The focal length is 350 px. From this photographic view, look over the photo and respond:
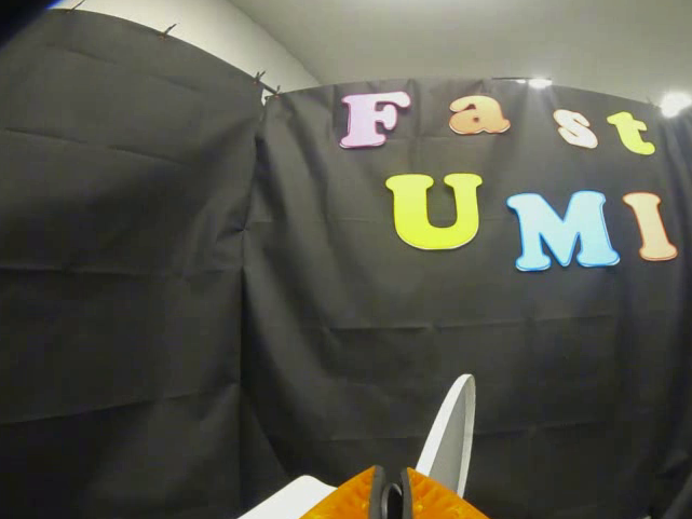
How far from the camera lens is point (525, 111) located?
1.245m

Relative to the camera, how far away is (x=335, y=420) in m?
1.021

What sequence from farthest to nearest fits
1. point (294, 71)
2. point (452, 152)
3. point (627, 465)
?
point (294, 71), point (452, 152), point (627, 465)

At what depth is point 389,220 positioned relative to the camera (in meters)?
1.212

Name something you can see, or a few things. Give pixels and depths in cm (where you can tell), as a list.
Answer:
- black cloth wall (151,299): 83.1 cm
- toilet lid (455,436)

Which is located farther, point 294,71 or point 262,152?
point 294,71

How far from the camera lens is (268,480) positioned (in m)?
0.926

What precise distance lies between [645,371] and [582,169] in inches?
34.41

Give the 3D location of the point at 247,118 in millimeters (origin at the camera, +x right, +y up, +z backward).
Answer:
(-425, 693, -1345)

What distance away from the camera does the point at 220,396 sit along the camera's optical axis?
0.929 meters

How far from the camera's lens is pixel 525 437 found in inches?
33.59

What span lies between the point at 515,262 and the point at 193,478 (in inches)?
48.77

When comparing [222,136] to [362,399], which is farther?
[222,136]

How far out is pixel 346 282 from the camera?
1155mm

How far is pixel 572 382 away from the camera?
2.843 ft

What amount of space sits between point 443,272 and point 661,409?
96.7cm

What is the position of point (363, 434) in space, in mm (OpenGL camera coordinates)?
(40, -628, -988)

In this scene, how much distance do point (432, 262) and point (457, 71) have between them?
9.110ft
